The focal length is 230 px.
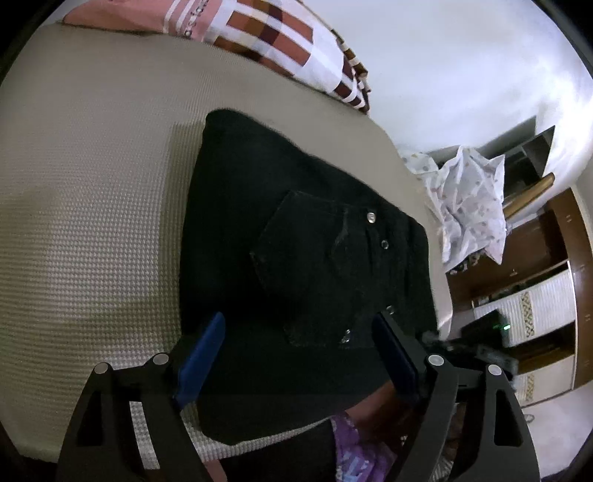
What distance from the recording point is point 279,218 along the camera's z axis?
0.516 feet

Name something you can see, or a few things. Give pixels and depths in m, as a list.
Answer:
- black denim pants (304, 267): 0.156 m

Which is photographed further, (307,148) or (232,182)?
(307,148)

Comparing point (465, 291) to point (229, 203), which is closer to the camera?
point (229, 203)

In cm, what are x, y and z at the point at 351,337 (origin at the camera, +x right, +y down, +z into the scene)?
(4.1, 6.6, 15.8)

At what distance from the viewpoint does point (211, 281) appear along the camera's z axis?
125mm

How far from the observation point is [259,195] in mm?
154

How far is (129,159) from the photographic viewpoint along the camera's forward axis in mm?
135

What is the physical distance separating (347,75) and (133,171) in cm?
51.2

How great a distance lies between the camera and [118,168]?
12.7 centimetres

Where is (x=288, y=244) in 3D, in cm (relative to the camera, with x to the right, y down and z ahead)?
(-0.6, -0.3, 15.4)

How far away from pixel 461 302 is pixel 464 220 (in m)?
2.96

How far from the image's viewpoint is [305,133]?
12.22 inches

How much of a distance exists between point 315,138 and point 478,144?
3.772ft

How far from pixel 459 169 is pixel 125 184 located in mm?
1256

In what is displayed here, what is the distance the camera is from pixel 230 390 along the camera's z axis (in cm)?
11.3

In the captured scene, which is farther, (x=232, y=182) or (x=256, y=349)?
(x=232, y=182)

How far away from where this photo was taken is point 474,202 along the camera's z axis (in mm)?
840
